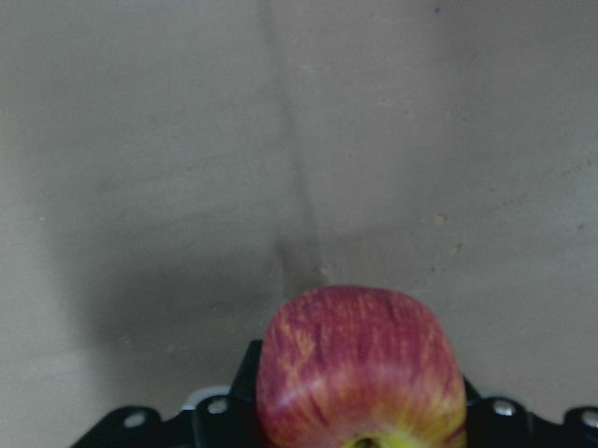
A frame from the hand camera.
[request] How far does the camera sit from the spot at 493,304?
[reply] 18.7 cm
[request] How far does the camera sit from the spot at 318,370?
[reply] 10.4 cm
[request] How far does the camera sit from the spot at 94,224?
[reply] 17.8 cm
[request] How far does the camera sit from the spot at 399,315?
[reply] 11.5 cm
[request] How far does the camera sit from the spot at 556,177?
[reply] 17.5 cm
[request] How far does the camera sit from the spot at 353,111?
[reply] 16.9 cm
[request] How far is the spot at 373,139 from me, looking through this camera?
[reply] 17.1 cm
